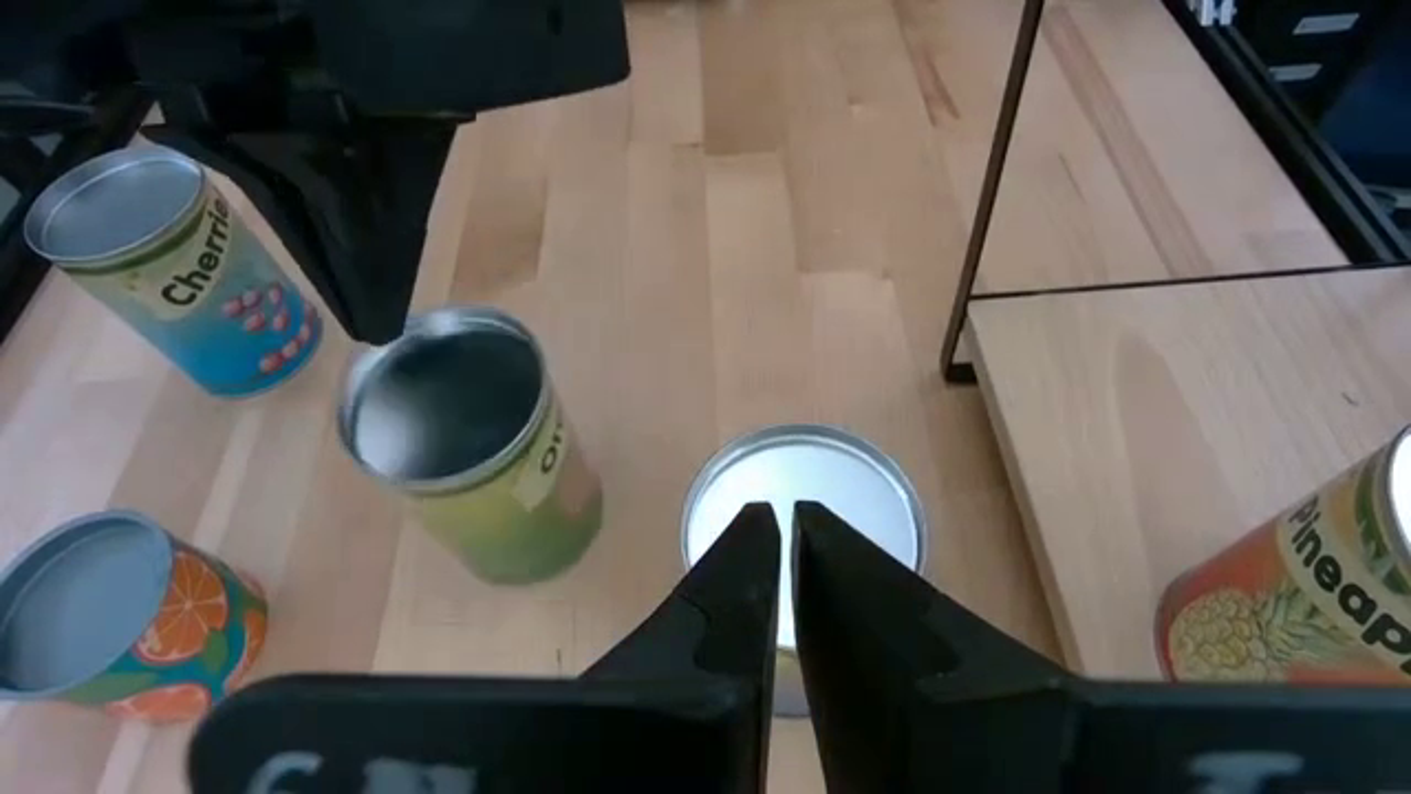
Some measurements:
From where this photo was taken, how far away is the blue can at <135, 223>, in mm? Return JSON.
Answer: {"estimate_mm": 283}
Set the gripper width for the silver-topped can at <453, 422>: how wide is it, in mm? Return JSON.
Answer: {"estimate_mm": 57}
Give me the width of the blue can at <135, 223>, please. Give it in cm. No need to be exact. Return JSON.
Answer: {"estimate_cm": 7}
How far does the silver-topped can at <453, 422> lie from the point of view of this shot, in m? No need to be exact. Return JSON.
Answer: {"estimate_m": 0.22}
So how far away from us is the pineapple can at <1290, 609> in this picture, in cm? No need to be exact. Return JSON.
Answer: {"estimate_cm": 17}
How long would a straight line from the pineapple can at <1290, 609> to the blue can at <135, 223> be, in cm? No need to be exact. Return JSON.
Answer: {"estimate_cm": 40}
